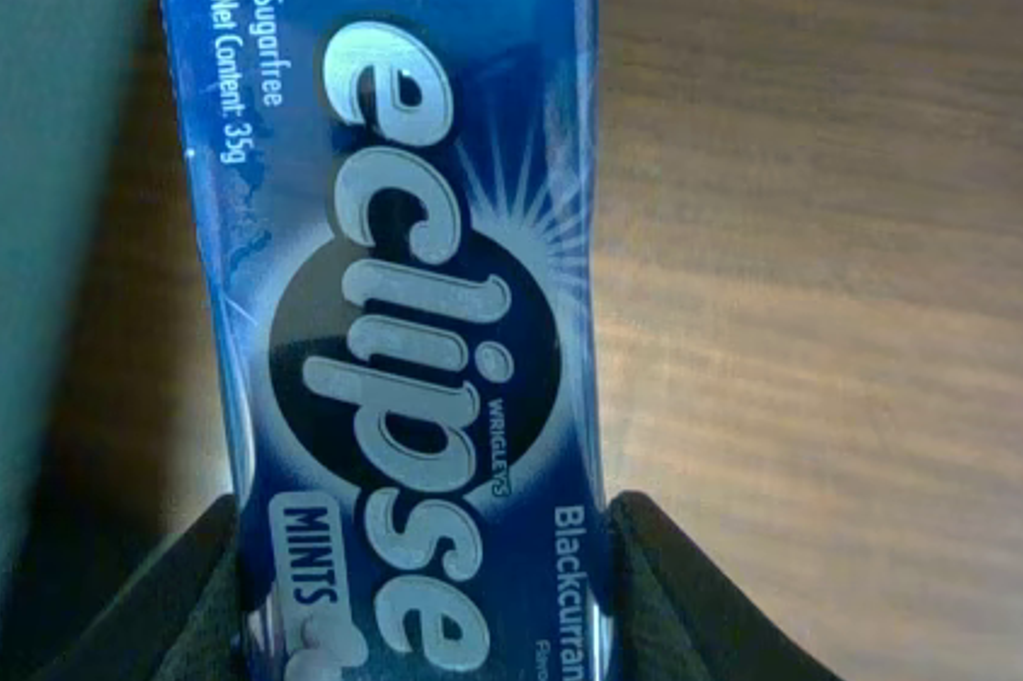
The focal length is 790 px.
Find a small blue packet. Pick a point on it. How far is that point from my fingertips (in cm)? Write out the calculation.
Where the fingertips would meet: pixel (420, 556), depth ≈ 9.5 cm
Small blue packet: pixel (384, 73), depth ≈ 6.9 cm
Ahead = object depth - fingertip depth = 6.9 - 9.5 = -2.6 cm
Right of the fingertips ≈ -0.3 cm
Down from the fingertips ≈ -5.2 cm
Straight-line distance = √(ahead² + right² + down²) = √((-2.6)² + (-0.3)² + (-5.2)²) = 5.8 cm
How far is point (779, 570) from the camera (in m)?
0.172
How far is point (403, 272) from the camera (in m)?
0.071
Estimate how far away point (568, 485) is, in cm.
7.4
